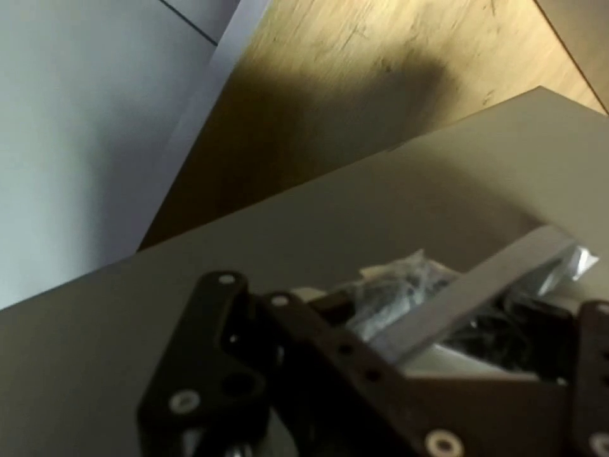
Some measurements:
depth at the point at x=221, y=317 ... 11.1 cm
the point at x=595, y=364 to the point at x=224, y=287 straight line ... 8.6 cm
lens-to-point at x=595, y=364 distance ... 8.8 cm
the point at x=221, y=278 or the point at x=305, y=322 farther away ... the point at x=221, y=278
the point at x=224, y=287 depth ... 12.4 cm
